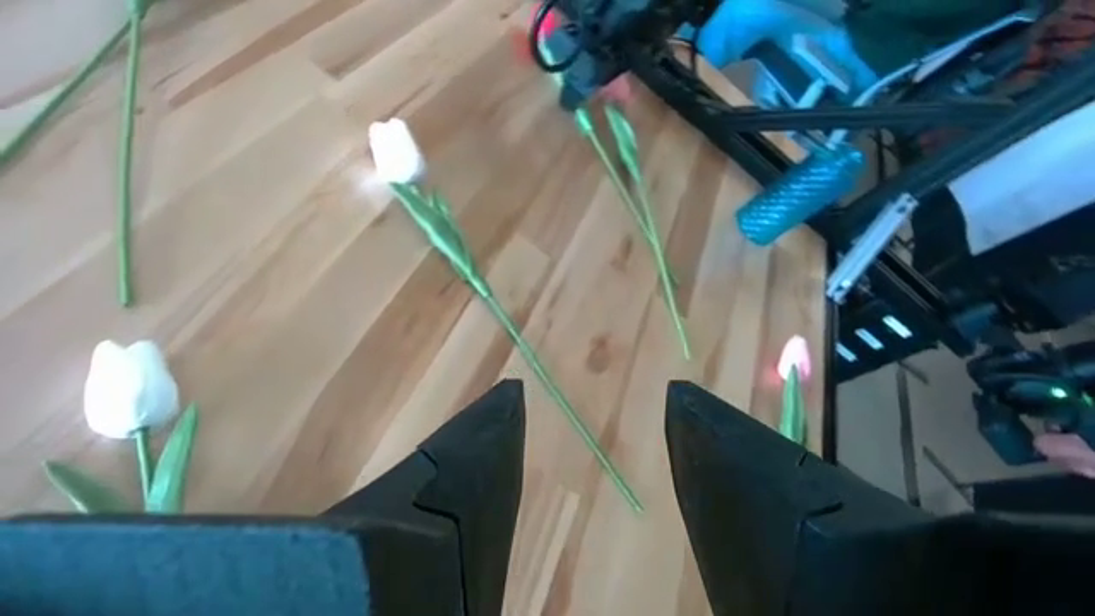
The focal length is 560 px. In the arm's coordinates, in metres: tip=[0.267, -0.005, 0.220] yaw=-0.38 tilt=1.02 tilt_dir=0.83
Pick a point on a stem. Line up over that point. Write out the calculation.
Stem: pixel (31, 129)
Going straight down, the gripper lands at: (342, 570)
Gap right in the image ≈ -0.208 m
Gap up in the image ≈ 0.203 m
Image right, in the arm's axes = (cos(yaw), sin(yaw)) = (cos(-0.38), sin(-0.38)) = (0.929, -0.371)
Image up, in the arm's axes = (-sin(yaw), cos(yaw)) = (0.371, 0.929)
Move = gap right × image right + gap up × image up = -0.208 × (0.929, -0.371) + 0.203 × (0.371, 0.929) = (-0.118, 0.266) m
Goal = tip + move = (0.267, -0.005) + (-0.118, 0.266) = (0.149, 0.261) m
Length of the move = √((-0.118)² + 0.266²) = 0.291 m
Already lined up (within 0.02 m)? 0.291 ≥ 0.02, so no
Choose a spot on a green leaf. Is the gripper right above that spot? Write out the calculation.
Green leaf: pixel (93, 497)
Going straight down, the gripper lands at: (342, 570)
Gap right in the image ≈ -0.112 m
Gap up in the image ≈ 0.020 m
Image right, in the arm's axes = (cos(yaw), sin(yaw)) = (cos(-0.38), sin(-0.38)) = (0.929, -0.371)
Image up, in the arm's axes = (-sin(yaw), cos(yaw)) = (0.371, 0.929)
Move = gap right × image right + gap up × image up = -0.112 × (0.929, -0.371) + 0.020 × (0.371, 0.929) = (-0.097, 0.060) m
Goal = tip + move = (0.267, -0.005) + (-0.097, 0.060) = (0.170, 0.055) m
Length of the move = √((-0.097)² + 0.060²) = 0.114 m
Lined up (within 0.02 m)? 0.114 ≥ 0.02, so no
